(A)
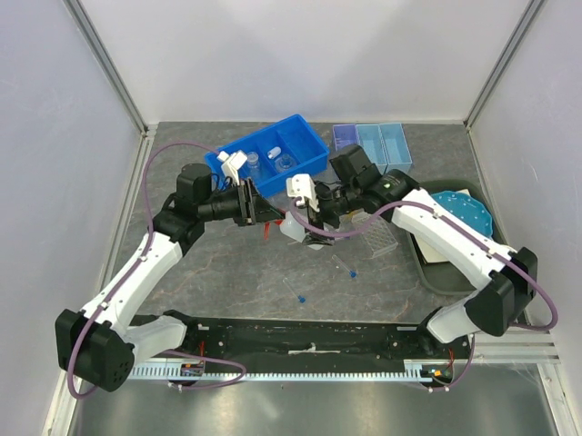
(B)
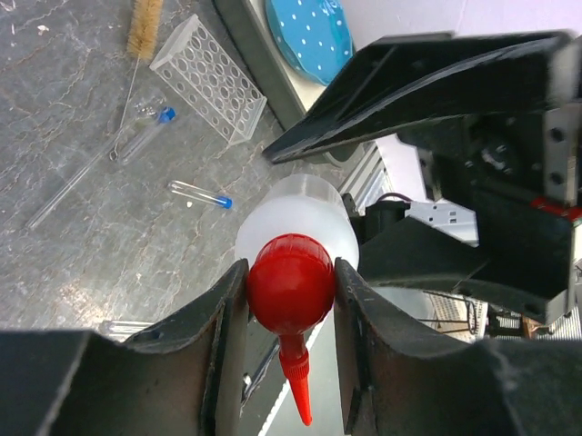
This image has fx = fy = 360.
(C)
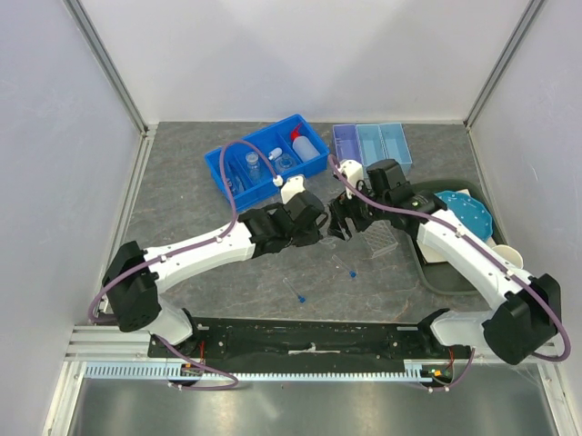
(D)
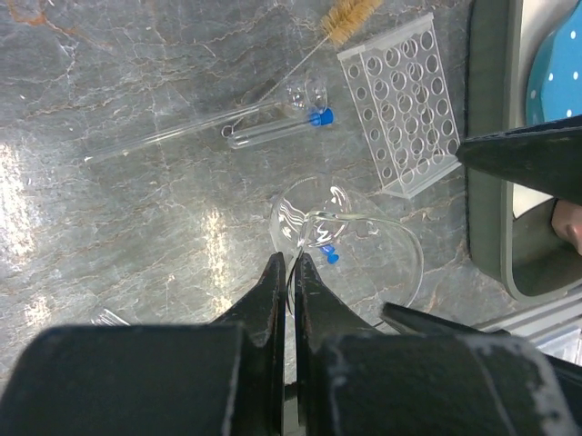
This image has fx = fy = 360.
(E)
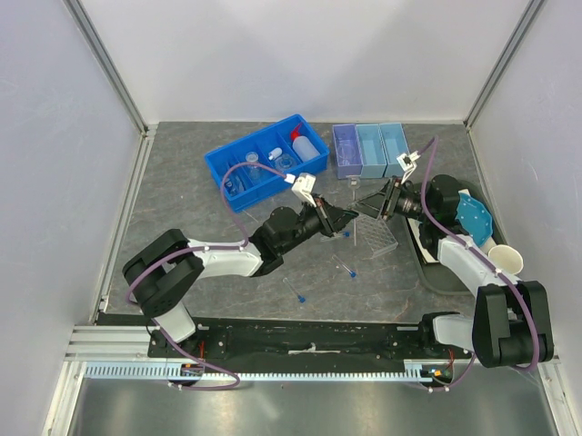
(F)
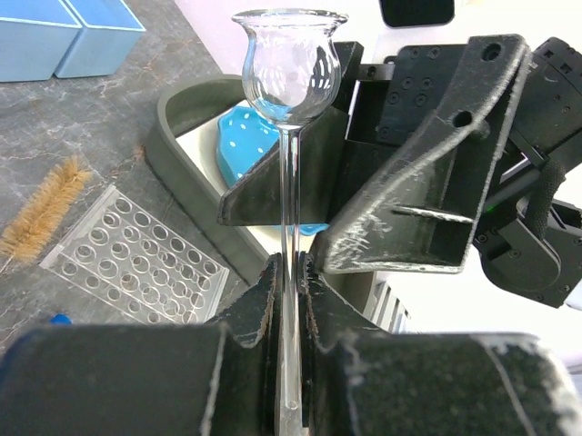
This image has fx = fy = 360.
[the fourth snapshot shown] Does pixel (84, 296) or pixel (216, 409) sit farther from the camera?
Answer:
pixel (84, 296)
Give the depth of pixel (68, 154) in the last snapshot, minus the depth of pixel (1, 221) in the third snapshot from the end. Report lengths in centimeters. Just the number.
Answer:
10.1
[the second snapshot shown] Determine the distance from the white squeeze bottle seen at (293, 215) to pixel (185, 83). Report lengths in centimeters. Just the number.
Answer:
32.6
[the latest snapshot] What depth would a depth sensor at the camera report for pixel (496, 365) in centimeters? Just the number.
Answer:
3.2
